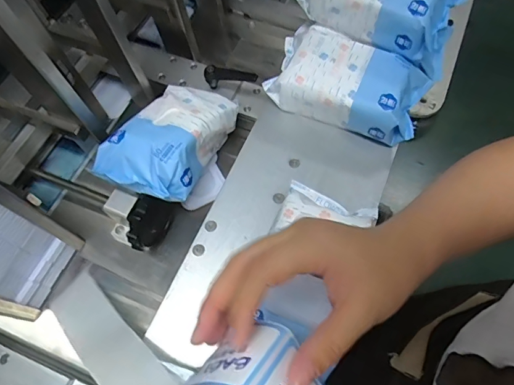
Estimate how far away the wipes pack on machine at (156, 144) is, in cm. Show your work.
Edges: (201, 89), (132, 190)
Physical size ≈ 14.4 cm
Size in pixels = √((201 − 132)² + (190 − 89)²) = 122 px
Focal length ≈ 410 px
Distance = focal length × physical size ÷ size in pixels = 410 × 14.4 ÷ 122 = 48.4 cm
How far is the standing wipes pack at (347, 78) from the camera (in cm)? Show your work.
Edges: (262, 83), (414, 136)
Physical size ≈ 20.1 cm
Size in pixels = √((414 − 262)² + (136 − 83)²) = 161 px
Distance = focal length × physical size ÷ size in pixels = 410 × 20.1 ÷ 161 = 51.2 cm
